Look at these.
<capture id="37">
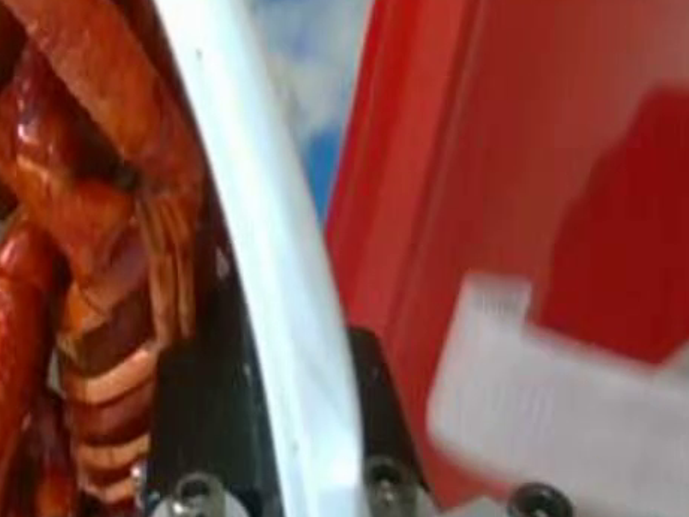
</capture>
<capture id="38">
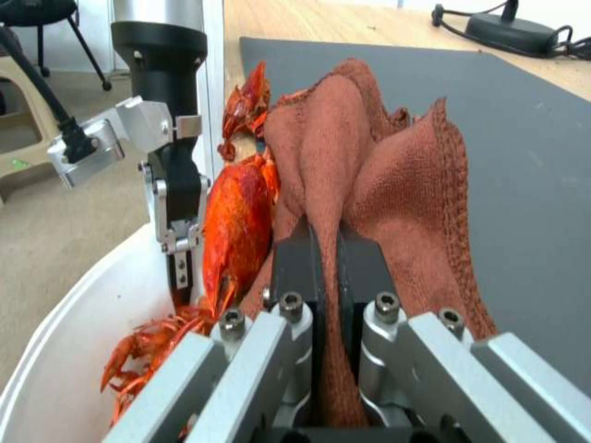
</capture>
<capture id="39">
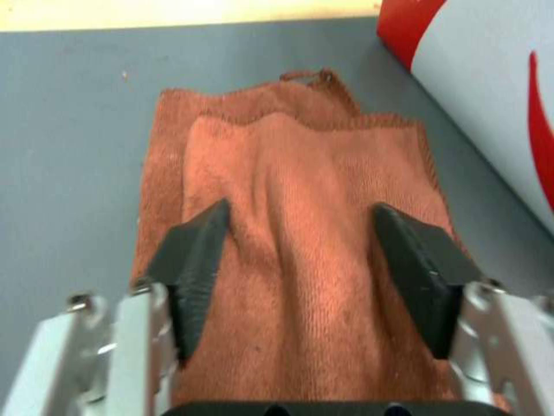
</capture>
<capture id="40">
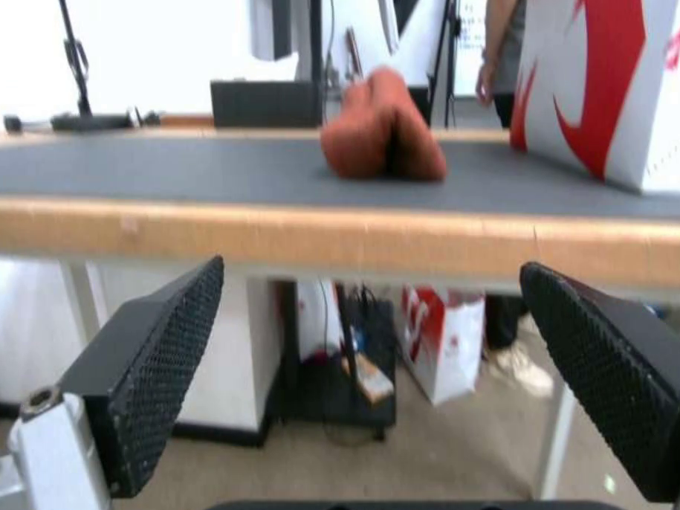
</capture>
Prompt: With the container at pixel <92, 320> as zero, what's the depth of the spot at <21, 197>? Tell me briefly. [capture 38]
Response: 40.2 in behind.

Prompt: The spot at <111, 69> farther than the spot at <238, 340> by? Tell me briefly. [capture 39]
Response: Depth difference is 5.9 in.

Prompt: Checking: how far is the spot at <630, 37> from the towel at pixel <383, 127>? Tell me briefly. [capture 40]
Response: It comes to 8.0 in.

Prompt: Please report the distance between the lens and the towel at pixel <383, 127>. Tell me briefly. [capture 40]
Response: Close to 13.1 in.

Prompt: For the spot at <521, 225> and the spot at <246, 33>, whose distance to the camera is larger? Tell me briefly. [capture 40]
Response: The spot at <246, 33> is the farther one.

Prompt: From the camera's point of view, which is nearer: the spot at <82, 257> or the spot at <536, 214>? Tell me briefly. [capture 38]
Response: The spot at <536, 214>, I think.

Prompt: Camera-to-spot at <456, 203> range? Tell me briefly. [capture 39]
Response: Maybe 6.7 in.

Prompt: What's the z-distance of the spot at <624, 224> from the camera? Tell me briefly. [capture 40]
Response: I'd say 8.7 in.

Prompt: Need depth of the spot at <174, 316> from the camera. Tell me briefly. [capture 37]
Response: 4.5 in from the camera.

